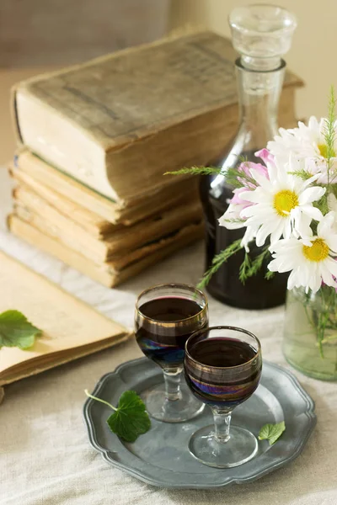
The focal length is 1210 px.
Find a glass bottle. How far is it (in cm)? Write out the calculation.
Pixel: (251, 136)
Opposite edges: (233, 305), (264, 5)
Size in pixels = √((264 − 233)² + (305 − 5)²) = 302 px
Physical size ≈ 25.2 cm
Distance from the camera = focal length × physical size / size in pixels = 1210 × 25.2 / 302 = 101.0 cm
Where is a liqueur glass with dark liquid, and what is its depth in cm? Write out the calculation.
Pixel: (223, 390)
Opposite edges: (223, 326), (223, 466)
Size in pixels = 466 − 326 = 140 px
Physical size ≈ 10.0 cm
Distance from the camera = focal length × physical size / size in pixels = 1210 × 10.0 / 140 = 86.4 cm
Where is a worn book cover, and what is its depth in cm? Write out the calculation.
Pixel: (135, 112)
Opposite edges: (21, 140), (294, 77)
Size in pixels = √((294 − 21)² + (140 − 77)²) = 280 px
Physical size ≈ 25.4 cm
Distance from the camera = focal length × physical size / size in pixels = 1210 × 25.4 / 280 = 109.8 cm
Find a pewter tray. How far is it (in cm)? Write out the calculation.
Pixel: (173, 438)
Opposite edges: (88, 433), (314, 425)
Size in pixels = √((314 − 88)² + (433 − 425)²) = 226 px
Physical size ≈ 16.9 cm
Distance from the camera = focal length × physical size / size in pixels = 1210 × 16.9 / 226 = 90.5 cm
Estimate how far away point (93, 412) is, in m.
0.92
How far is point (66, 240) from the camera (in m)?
1.13
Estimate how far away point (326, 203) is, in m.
0.85
